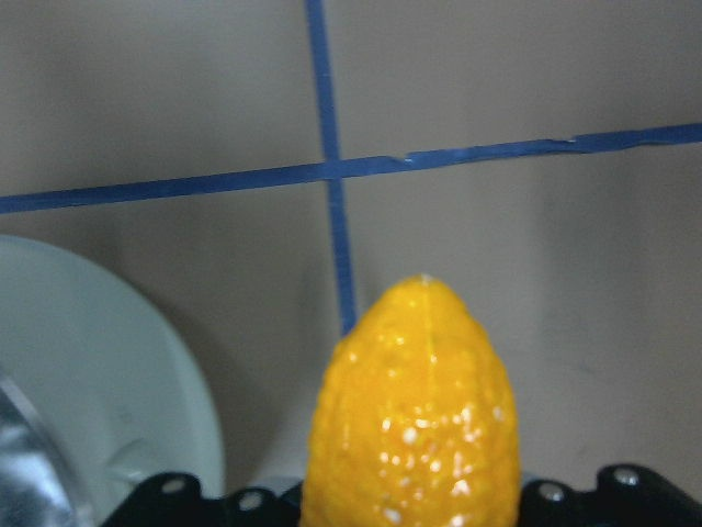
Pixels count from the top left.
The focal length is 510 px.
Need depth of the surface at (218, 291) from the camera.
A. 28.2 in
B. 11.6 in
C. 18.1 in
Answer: B.
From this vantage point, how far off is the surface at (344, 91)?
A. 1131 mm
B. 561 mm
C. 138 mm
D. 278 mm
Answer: D.
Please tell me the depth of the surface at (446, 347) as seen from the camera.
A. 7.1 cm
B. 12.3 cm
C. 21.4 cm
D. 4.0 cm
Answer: B.
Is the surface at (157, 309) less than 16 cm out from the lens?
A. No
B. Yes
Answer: A.
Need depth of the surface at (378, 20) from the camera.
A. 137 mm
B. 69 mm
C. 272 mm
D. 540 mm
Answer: C.
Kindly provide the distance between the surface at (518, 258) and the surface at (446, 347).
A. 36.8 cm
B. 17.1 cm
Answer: B.
